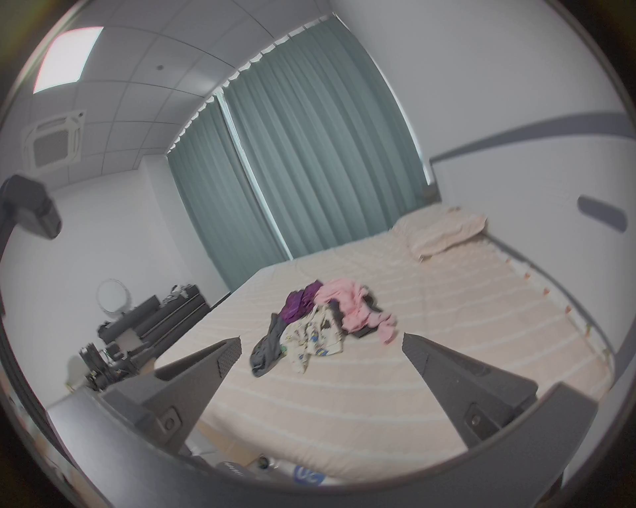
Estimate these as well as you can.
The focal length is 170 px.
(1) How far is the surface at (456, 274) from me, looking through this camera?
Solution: Depth: 53.7 centimetres.
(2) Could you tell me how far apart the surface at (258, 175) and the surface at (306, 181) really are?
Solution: roughly 62.3 centimetres
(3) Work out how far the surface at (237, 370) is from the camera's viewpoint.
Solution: 54.1 centimetres.
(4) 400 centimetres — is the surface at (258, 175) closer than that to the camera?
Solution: yes
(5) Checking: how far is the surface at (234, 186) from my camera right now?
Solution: I'd estimate 200.0 centimetres.
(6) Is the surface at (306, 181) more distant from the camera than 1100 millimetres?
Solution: yes
